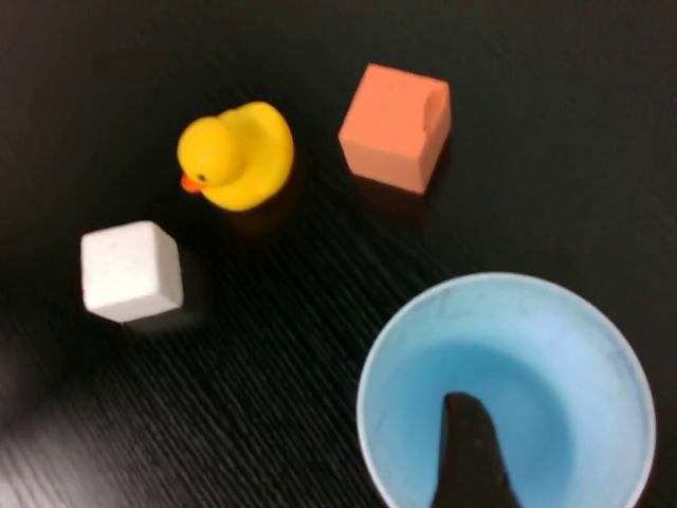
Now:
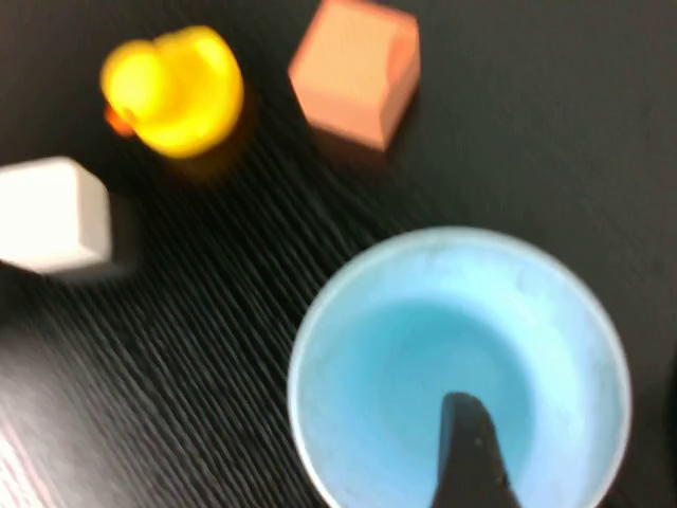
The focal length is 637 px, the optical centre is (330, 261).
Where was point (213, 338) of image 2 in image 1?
[279, 375]
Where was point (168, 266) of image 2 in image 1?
[235, 312]
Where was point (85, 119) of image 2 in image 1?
[155, 186]
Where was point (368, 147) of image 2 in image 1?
[409, 195]
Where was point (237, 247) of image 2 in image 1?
[296, 291]
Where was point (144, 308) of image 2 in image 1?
[216, 351]
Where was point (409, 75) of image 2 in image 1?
[442, 128]
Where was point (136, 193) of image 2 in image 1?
[204, 248]
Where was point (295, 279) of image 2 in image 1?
[351, 319]
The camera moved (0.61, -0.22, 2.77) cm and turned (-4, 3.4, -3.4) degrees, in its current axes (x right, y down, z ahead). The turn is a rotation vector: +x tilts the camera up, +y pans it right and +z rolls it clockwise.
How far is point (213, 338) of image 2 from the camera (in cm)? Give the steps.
In image 1: (279, 375)
Lens distortion: small
Corrected for the turn = (279, 375) rotated by (4, -3.4, 3.4) degrees = (236, 326)
Disparity in x = 236 - 213 = 23 px
Pixels from centre = 236 - 330 = -94 px
Depth = (focal length * move right - pixels from centre * move ahead) / disparity = (637 * 0.61 - (-94) * 2.77) / 23 = (388.57 - (-260.38)) / 23 = 648.95 / 23 = 28.2 cm
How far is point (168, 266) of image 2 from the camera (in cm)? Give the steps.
In image 1: (235, 312)
Lens distortion: small
Corrected for the turn = (235, 312) rotated by (4, -3.4, 3.4) degrees = (195, 261)
Disparity in x = 195 - 168 = 27 px
Pixels from centre = 195 - 330 = -135 px
Depth = (focal length * move right - pixels from centre * move ahead) / disparity = (637 * 0.61 - (-135) * 2.77) / 27 = (388.57 - (-373.95)) / 27 = 762.52 / 27 = 28.2 cm
